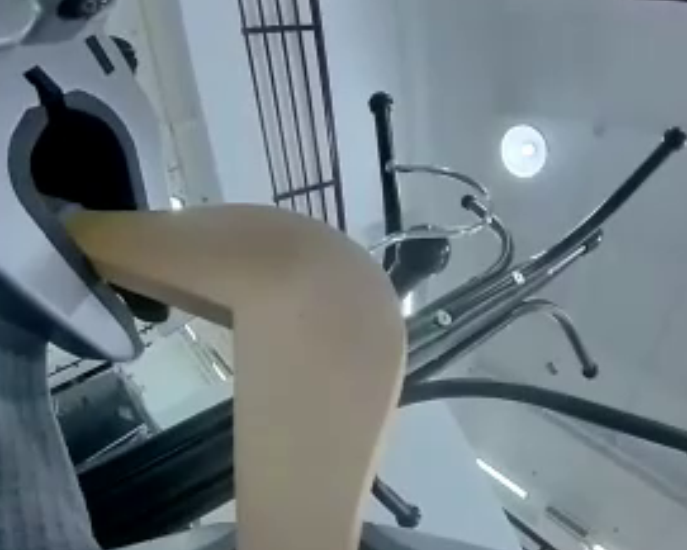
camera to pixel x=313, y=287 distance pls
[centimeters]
approximately 10.9 centimeters

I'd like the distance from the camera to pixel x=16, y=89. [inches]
approximately 3.5 inches

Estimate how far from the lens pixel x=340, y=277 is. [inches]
approximately 4.4 inches

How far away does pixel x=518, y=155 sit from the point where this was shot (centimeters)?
approximately 393.1 centimeters

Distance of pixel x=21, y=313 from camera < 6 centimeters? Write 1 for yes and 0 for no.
0

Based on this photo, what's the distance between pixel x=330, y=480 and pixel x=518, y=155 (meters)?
approximately 4.486 meters

